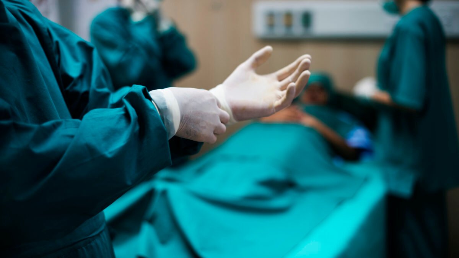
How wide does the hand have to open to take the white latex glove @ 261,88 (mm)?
111 millimeters
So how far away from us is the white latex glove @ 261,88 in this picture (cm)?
103.6 centimeters
